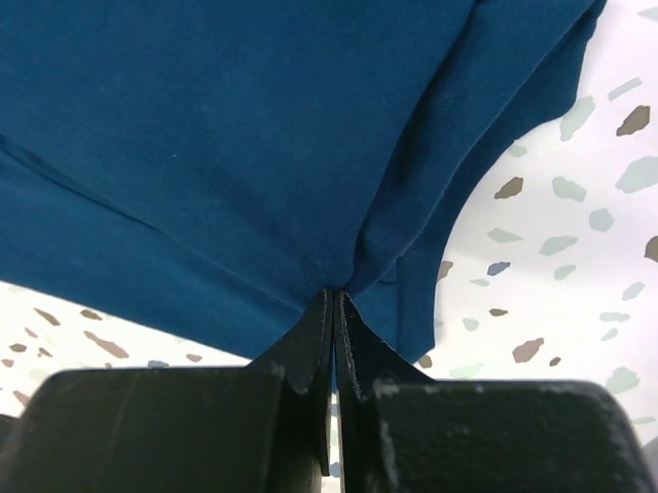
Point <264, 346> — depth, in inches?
approximately 9.2 inches
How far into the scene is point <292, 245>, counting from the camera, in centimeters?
approximately 16.8 centimeters
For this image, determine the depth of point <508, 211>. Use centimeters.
approximately 17.6 centimeters
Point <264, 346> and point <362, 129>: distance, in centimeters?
approximately 13.8 centimeters
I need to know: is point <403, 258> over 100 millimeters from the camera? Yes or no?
yes
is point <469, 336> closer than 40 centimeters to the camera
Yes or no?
yes
